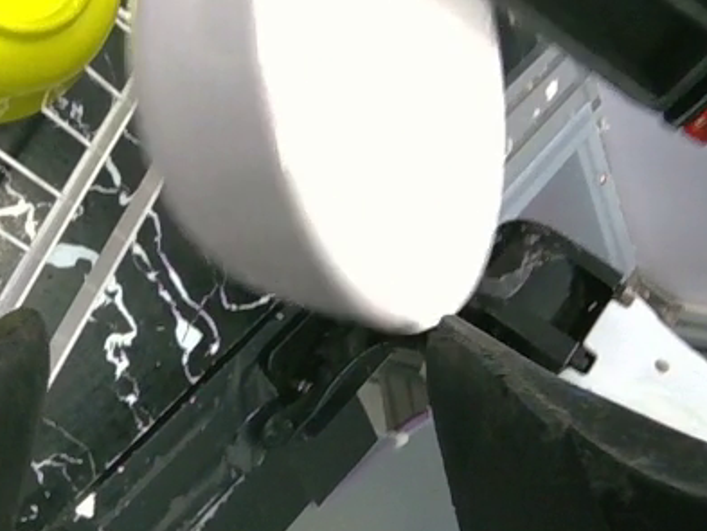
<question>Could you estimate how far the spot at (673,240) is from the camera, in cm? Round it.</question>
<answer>73 cm</answer>
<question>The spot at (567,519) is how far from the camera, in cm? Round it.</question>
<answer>9 cm</answer>
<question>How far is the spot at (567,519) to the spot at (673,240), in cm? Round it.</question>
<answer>69 cm</answer>
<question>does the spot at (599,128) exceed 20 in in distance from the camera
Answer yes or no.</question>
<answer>yes</answer>
